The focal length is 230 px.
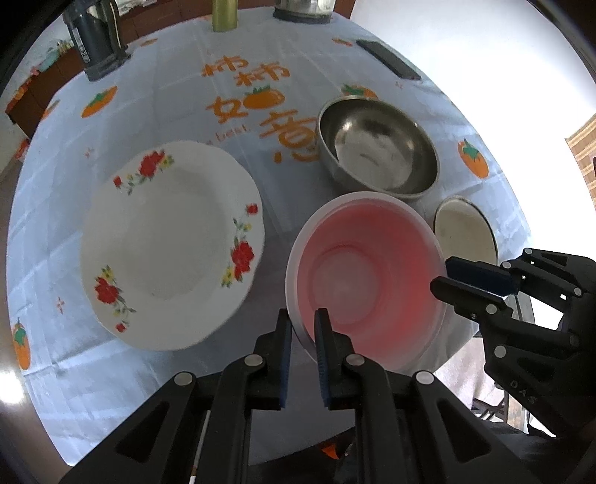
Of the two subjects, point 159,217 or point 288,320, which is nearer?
point 288,320

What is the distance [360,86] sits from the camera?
28.6cm

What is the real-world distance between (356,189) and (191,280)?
157 mm

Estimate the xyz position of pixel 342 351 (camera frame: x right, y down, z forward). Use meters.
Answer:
(0.018, 0.040, 0.089)

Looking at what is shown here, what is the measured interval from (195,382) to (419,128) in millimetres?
283

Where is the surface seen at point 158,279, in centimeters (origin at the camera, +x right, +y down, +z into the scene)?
(-12.3, 2.0, 17.1)

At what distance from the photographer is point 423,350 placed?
12.9 centimetres

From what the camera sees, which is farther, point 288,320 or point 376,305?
point 376,305

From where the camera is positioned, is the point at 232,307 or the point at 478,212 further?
the point at 478,212

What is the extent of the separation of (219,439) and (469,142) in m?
0.501

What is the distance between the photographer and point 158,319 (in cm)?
14.9

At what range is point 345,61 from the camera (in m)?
0.305

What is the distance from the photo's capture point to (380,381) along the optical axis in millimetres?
66

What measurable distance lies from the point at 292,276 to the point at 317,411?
144mm

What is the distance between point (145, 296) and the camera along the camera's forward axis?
0.528 ft

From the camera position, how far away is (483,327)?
0.308 ft

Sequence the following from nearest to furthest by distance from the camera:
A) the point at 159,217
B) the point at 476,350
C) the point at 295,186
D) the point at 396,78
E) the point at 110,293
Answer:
the point at 110,293 → the point at 159,217 → the point at 295,186 → the point at 396,78 → the point at 476,350

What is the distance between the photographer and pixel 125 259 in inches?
6.47

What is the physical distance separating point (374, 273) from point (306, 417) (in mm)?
146

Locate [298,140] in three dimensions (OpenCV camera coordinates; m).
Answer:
(-0.002, -0.132, 0.238)

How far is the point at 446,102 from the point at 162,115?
0.524m

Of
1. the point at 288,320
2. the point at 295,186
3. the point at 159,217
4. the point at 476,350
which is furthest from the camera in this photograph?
the point at 476,350

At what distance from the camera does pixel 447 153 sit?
0.278m
